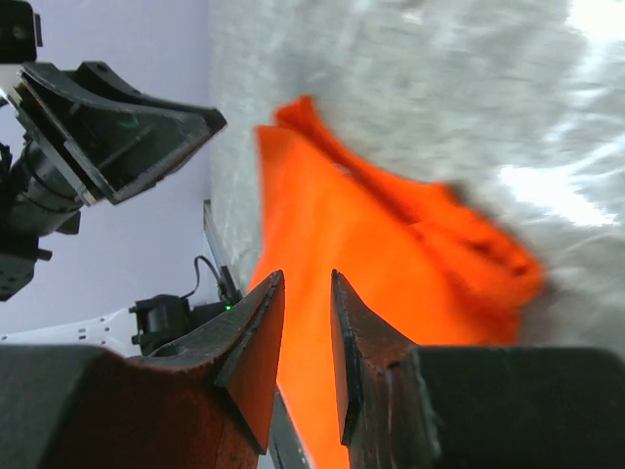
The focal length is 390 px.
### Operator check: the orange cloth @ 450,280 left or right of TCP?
Right.

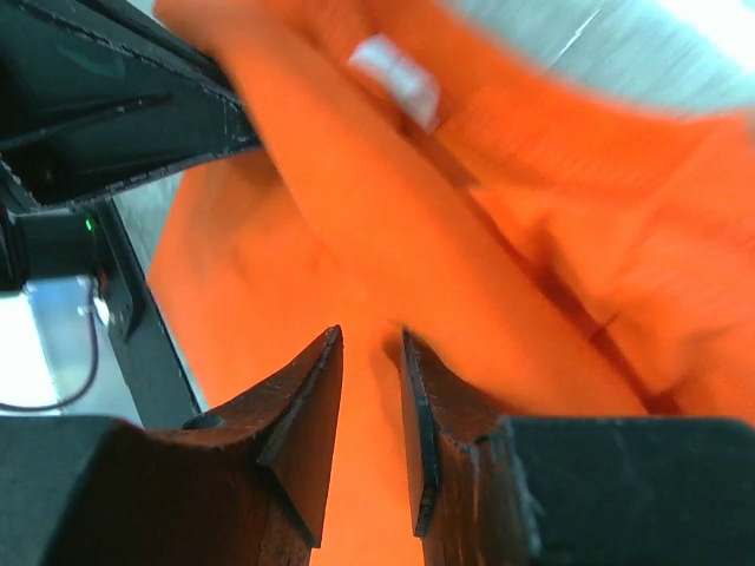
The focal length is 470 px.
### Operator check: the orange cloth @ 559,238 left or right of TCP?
Right.

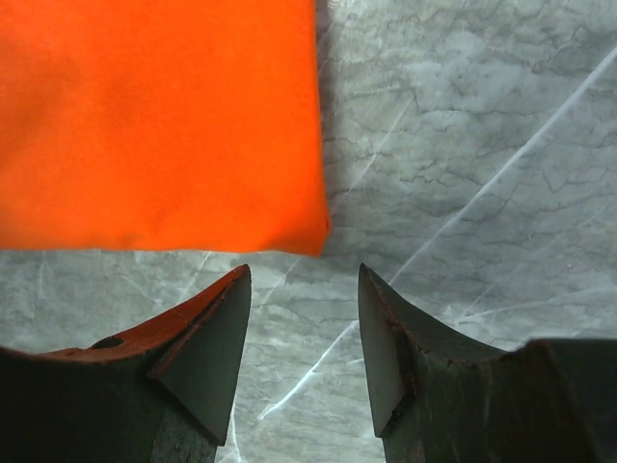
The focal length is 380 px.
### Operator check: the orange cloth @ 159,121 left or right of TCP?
Left.

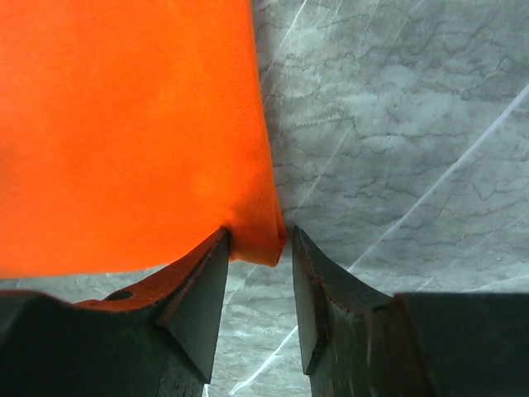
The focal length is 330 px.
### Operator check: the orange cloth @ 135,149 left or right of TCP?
Left.

